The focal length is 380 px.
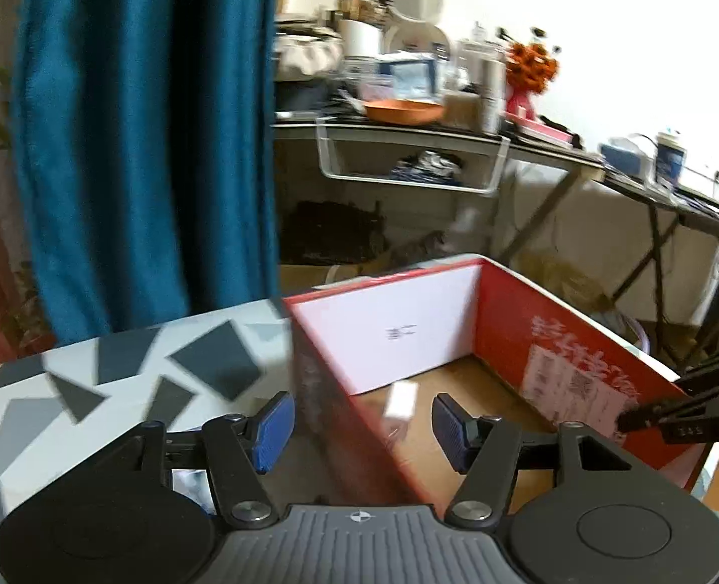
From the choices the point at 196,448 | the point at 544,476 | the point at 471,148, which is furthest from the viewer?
the point at 471,148

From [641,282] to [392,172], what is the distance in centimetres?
126.1

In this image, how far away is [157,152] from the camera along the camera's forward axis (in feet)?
1.327

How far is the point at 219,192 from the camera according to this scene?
1.646 feet

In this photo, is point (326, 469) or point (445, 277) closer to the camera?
point (326, 469)

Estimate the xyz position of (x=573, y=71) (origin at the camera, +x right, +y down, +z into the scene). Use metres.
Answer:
(0.704, -0.746, 0.938)

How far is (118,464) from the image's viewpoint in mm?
67

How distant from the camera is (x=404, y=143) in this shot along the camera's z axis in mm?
690

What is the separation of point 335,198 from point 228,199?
77.7cm

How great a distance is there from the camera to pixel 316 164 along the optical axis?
121.3cm

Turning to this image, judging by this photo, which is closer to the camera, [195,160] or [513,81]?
[195,160]

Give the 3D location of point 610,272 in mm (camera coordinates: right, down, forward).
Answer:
(1046, -94, 1308)

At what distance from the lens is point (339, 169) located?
71.7cm

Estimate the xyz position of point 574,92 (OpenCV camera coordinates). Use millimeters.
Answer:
(712, -680, 972)

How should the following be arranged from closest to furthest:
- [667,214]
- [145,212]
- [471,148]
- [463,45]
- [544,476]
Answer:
[544,476]
[145,212]
[471,148]
[463,45]
[667,214]

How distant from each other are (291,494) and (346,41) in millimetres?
1041

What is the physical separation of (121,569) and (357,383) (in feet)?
1.107

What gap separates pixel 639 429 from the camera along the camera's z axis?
0.235 m

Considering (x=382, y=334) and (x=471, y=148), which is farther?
(x=471, y=148)

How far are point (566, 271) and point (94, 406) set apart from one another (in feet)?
4.415

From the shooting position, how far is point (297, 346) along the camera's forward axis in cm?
29.6

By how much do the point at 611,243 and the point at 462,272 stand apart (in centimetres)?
125.5

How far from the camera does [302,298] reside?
312 mm
